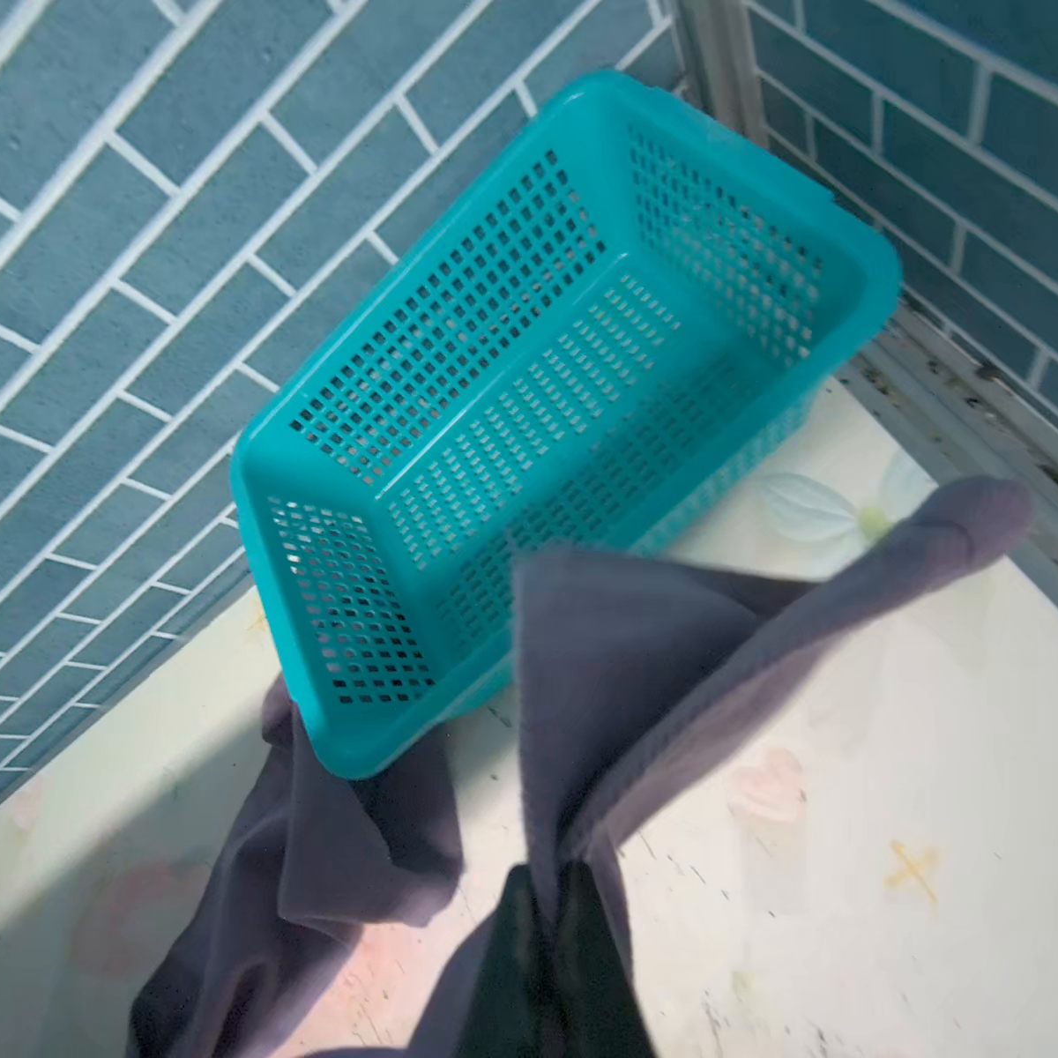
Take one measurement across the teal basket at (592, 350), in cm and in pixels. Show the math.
Actual size ≈ 35.7 cm
Edge pixels: (286, 677), (774, 157)
Size in pixels = √((774 - 286)² + (677 - 157)²) = 713 px
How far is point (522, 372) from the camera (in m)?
0.458
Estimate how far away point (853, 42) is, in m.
0.297
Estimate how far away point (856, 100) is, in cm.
32.1
